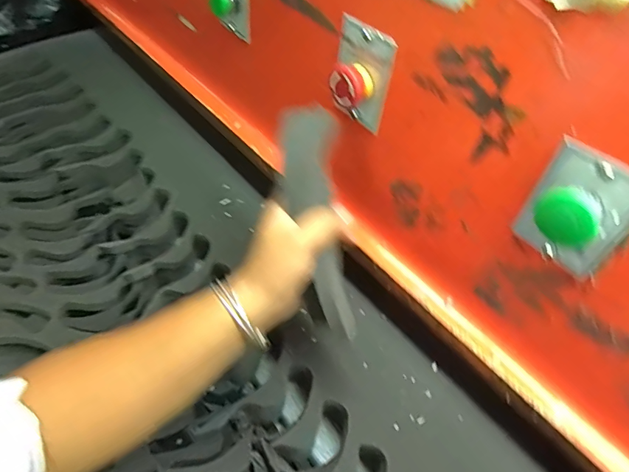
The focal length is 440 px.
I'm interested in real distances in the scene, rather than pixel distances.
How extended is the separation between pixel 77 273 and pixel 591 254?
21.06 inches

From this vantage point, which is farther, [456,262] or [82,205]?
[82,205]

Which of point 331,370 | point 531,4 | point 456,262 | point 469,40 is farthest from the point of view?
point 331,370

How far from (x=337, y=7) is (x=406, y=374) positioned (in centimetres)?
38.1

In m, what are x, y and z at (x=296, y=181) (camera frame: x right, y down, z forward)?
(-0.016, -0.050, 0.402)

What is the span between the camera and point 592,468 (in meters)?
0.38

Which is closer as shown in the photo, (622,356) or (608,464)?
(622,356)

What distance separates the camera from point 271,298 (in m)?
0.37

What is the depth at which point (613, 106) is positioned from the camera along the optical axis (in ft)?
0.83

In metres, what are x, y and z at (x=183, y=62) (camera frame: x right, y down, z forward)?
(-0.243, -0.324, 0.805)

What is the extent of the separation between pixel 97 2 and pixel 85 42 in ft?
0.39

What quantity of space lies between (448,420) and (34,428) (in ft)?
1.19

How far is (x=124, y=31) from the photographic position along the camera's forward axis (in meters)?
0.78

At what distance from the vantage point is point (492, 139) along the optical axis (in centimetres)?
32.8

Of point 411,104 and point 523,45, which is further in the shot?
point 411,104

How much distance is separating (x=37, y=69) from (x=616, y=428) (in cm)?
93.4

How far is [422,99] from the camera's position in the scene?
0.36m

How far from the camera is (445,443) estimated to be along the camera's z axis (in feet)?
1.44

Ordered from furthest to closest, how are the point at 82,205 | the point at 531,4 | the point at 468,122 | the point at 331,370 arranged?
1. the point at 82,205
2. the point at 331,370
3. the point at 468,122
4. the point at 531,4

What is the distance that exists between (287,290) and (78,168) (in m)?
0.45

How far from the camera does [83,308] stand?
509mm

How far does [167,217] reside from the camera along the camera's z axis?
58.5cm

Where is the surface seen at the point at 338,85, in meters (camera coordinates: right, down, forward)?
(0.022, -0.138, 0.398)
